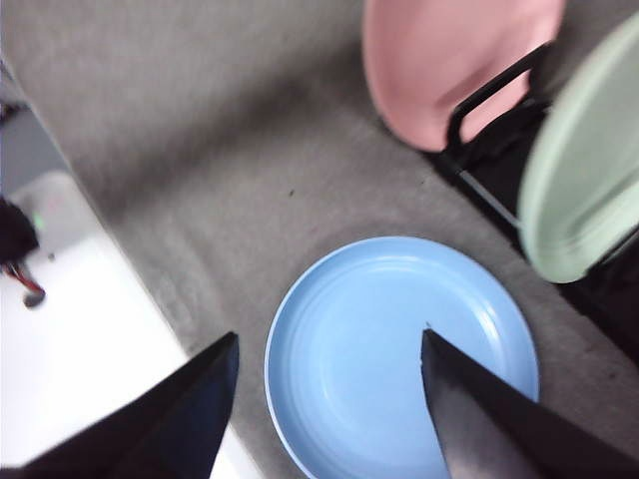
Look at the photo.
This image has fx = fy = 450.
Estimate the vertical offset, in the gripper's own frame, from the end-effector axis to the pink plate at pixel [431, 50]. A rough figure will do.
0.08 metres up
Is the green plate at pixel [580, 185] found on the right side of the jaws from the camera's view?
yes
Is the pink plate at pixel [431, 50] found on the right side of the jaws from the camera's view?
yes
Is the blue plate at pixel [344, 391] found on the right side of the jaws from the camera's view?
yes
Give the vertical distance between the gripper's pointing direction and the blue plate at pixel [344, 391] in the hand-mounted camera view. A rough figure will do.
0.16 metres down
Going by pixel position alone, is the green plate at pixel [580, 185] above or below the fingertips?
above
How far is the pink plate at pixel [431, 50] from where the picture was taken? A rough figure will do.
approx. 0.38 metres
